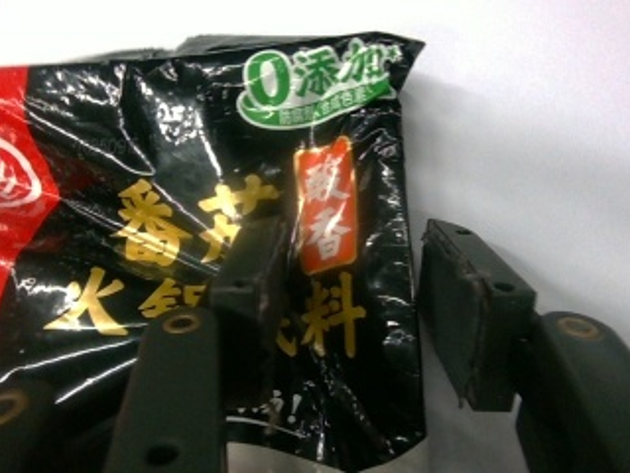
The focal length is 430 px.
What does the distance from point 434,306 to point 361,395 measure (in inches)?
1.01

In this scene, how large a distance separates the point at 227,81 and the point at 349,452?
77 mm

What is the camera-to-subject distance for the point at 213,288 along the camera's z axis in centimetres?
7.0

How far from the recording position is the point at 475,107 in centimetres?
12.4

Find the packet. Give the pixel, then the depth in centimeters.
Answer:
[91, 245], 9.1 centimeters

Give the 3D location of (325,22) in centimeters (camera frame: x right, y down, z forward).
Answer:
(0.4, -7.2, 14.3)

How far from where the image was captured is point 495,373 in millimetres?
75

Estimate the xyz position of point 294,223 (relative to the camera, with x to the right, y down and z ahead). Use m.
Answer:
(-0.004, -0.003, 0.089)

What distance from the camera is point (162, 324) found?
67mm

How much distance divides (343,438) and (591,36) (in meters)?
0.132

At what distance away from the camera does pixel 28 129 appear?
11.3cm

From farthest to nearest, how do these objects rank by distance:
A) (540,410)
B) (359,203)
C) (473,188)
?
(473,188)
(359,203)
(540,410)

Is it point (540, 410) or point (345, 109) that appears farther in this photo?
point (345, 109)

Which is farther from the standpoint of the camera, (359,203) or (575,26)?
(575,26)

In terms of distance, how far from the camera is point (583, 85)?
0.122 metres

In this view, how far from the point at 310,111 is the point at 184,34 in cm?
8.8

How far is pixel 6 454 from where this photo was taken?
49mm

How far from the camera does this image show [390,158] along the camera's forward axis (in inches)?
3.37
